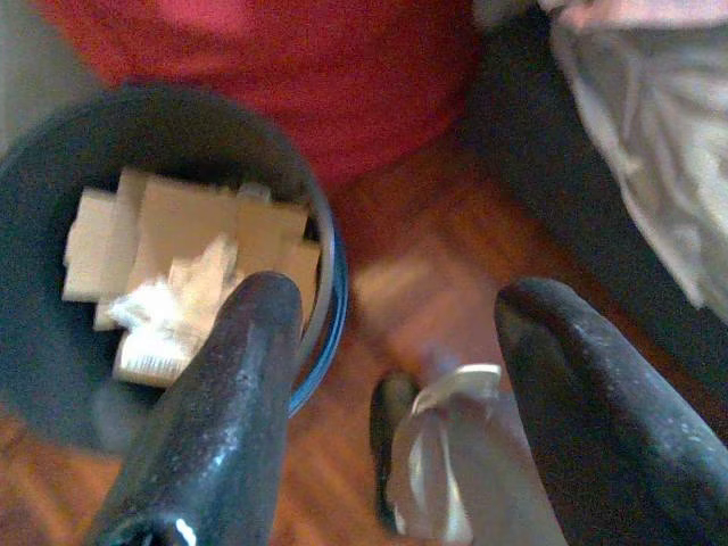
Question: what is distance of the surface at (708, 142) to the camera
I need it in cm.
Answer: Around 32.0 centimetres.

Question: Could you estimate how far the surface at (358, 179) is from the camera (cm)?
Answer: The surface at (358, 179) sits about 64.0 centimetres away.

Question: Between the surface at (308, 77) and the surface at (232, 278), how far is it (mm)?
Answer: ~215 millimetres

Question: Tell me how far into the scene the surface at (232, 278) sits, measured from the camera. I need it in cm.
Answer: The depth is 48.3 centimetres.

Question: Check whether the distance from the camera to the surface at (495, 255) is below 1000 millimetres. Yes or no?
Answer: yes

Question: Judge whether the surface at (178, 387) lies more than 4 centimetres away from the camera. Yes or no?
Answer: yes

